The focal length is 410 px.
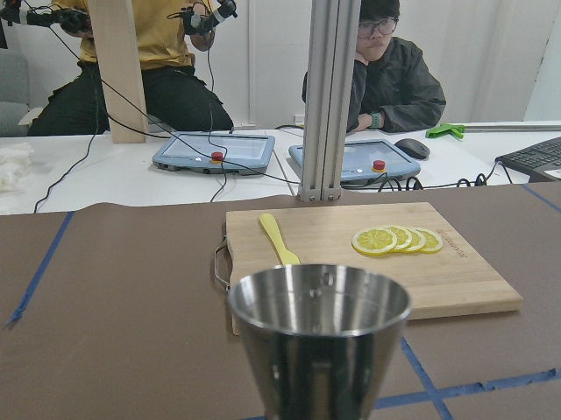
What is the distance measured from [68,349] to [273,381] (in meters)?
0.382

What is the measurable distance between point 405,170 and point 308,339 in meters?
0.971

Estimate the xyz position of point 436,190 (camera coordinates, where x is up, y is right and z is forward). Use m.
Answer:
(0.040, 0.283, 0.741)

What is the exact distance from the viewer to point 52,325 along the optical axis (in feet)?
1.411

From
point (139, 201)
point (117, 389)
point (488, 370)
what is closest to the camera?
point (117, 389)

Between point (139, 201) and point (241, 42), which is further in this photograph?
point (241, 42)

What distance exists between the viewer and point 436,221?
1.996 feet

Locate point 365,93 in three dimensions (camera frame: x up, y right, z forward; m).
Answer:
(0.411, 0.292, 1.403)

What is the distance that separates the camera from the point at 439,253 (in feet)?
1.760

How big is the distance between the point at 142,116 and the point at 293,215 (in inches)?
30.36

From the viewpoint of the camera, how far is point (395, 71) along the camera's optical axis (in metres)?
1.399

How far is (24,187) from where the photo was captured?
0.933 metres

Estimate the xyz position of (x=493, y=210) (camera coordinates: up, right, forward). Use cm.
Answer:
(0.3, 35.5, 68.3)

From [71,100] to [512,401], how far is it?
142.3 cm

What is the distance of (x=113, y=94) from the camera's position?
1.135 m

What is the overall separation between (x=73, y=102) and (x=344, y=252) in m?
1.177

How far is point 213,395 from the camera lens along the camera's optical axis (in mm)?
362

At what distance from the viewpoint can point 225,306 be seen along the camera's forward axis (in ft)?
1.516

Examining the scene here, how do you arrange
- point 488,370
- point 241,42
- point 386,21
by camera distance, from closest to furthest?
point 488,370, point 386,21, point 241,42

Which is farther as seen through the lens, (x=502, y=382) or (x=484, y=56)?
(x=484, y=56)

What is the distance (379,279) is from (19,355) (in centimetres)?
40.9

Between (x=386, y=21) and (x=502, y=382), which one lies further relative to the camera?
(x=386, y=21)

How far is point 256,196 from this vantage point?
36.43 inches
